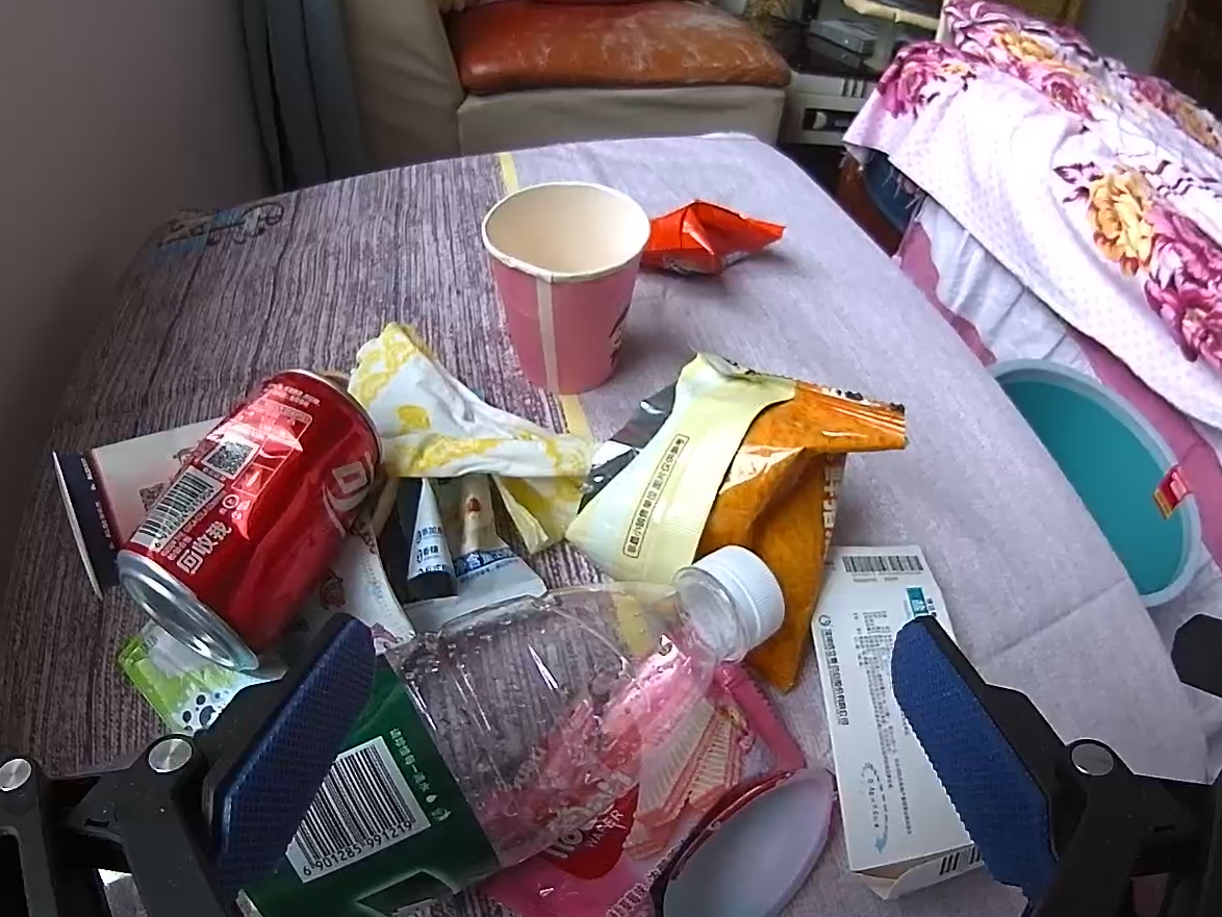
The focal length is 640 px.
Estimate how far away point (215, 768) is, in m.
0.06
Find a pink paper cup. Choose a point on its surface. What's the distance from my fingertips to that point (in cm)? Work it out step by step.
Where the fingertips would meet: at (629, 615), depth ≈ 13.1 cm
Pink paper cup: at (566, 281), depth ≈ 24.8 cm
Ahead = object depth − fingertip depth = 24.8 − 13.1 = 11.7 cm
Right of the fingertips ≈ -2.5 cm
Down from the fingertips ≈ -10.1 cm
Distance = √(ahead² + right² + down²) = √(11.7² + (-2.5)² + (-10.1)²) = 15.7 cm
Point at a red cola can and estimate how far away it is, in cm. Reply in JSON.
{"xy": [264, 510], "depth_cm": 17.2}
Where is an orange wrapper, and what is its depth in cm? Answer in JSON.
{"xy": [712, 234], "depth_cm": 37.1}
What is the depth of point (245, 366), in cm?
31.8
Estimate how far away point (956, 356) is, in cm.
35.5
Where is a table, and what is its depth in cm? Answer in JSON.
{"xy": [858, 312], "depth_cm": 37.8}
